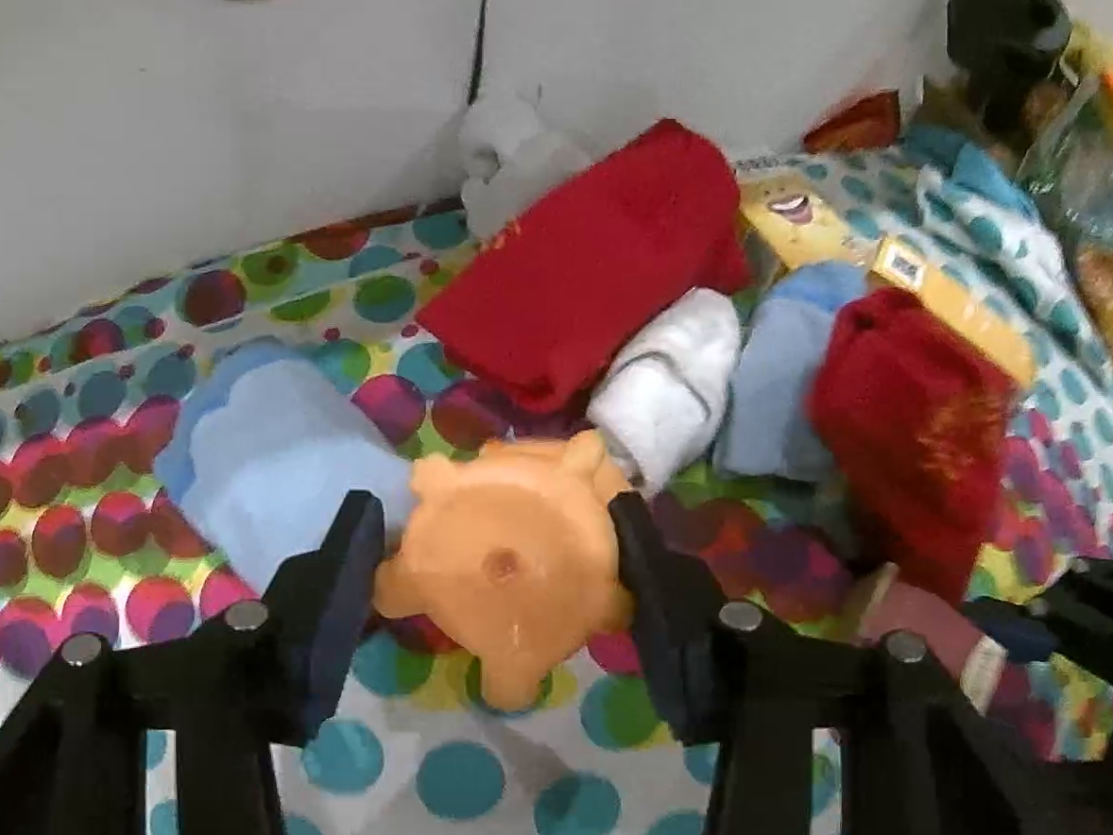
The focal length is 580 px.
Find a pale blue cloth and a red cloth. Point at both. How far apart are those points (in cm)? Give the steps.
Pale blue cloth: pixel (276, 451), depth ~ 15.1 cm
Red cloth: pixel (596, 272), depth ~ 16.8 cm
Difference across the image ~ 10.4 cm
Depth difference = 16.8 - 15.1 = 1.7 cm
Total distance = sqrt(difference across the image**2 + depth difference**2) = sqrt(10.4**2 + 1.7**2) = 10.5 cm
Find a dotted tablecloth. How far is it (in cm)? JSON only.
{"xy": [463, 781], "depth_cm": 12.9}
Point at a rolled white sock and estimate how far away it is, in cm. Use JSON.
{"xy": [677, 377], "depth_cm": 16.7}
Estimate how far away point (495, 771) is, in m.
0.131
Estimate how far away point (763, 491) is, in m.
0.183
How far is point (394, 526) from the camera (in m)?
0.140
